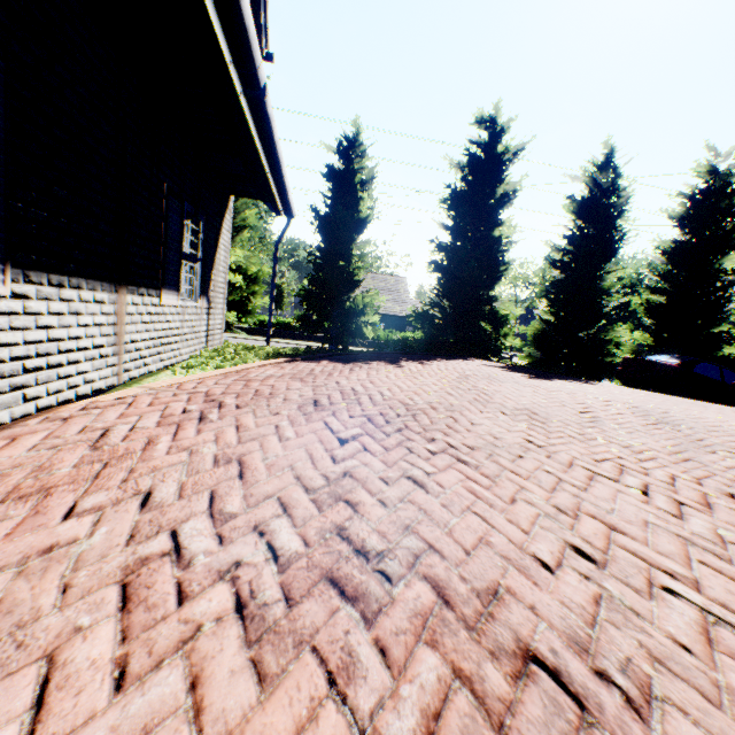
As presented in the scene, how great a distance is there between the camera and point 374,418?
418cm

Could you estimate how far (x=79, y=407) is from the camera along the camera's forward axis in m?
3.50

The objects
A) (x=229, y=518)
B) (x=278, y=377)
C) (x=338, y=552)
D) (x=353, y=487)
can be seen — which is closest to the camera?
(x=338, y=552)

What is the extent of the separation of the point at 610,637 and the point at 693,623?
0.47 meters

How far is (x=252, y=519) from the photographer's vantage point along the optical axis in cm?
201

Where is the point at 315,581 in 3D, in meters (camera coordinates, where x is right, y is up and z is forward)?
(-0.23, -0.94, 1.61)

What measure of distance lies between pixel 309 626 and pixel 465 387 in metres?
5.43

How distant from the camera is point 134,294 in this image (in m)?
4.46

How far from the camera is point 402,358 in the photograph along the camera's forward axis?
9594 millimetres

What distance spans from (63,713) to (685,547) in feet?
9.86

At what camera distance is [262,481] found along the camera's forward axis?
2.44 metres

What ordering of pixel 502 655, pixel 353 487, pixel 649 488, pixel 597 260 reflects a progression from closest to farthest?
pixel 502 655 → pixel 353 487 → pixel 649 488 → pixel 597 260

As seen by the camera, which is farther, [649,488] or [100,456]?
[649,488]

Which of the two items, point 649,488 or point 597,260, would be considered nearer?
point 649,488

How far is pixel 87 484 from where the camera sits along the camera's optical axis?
2.18 metres

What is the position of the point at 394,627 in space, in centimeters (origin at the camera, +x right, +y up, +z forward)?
(10, -101, 142)

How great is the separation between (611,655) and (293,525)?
1483 millimetres

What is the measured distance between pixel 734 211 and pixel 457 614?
23.2 metres

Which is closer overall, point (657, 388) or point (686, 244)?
point (657, 388)

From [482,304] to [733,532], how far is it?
13.5 meters

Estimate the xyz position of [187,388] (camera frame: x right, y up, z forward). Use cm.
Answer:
(-225, -27, 459)

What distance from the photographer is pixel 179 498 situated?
6.98 feet

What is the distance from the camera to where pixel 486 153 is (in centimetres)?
1464
